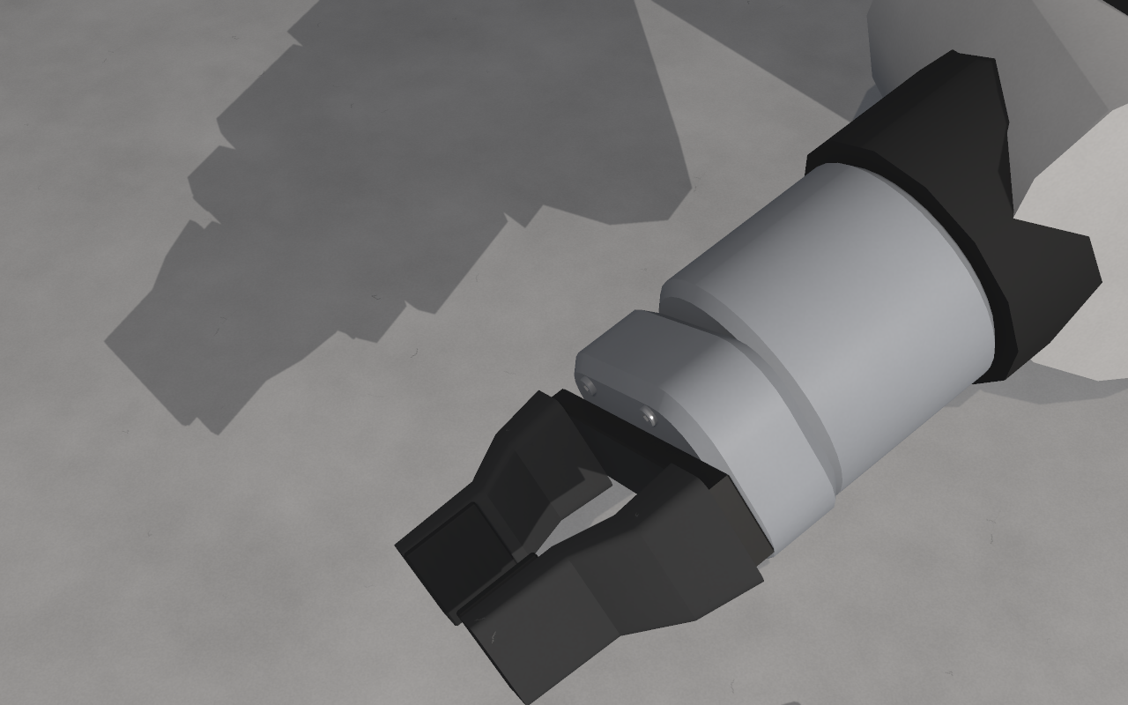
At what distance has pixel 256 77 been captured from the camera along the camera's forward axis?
67.1cm

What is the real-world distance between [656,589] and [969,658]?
183 millimetres

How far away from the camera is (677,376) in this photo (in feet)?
1.030

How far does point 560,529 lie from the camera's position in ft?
1.574

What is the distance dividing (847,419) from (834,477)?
0.043 ft

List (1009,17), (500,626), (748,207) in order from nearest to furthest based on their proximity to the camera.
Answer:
(500,626) < (1009,17) < (748,207)

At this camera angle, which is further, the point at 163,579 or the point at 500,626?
the point at 163,579

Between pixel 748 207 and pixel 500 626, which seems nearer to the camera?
pixel 500 626

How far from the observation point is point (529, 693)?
0.305 meters

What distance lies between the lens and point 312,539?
18.81 inches

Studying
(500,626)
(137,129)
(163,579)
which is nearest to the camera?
(500,626)

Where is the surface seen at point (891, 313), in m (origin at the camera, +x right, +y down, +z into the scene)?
(0.072, -0.009, 0.321)

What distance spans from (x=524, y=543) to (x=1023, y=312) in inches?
5.11

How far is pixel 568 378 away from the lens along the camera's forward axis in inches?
20.85

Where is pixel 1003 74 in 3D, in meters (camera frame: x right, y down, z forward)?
(0.102, -0.064, 0.338)

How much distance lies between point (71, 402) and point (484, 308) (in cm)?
15.4

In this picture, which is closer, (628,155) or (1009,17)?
(1009,17)

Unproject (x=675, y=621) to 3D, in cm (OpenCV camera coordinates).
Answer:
(2.3, 5.6, 30.2)

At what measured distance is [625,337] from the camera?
13.63 inches

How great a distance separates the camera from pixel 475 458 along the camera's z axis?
50.2cm

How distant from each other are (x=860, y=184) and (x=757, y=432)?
6.7 centimetres

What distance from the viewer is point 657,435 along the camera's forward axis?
0.327 metres

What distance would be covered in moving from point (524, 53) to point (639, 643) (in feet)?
1.091
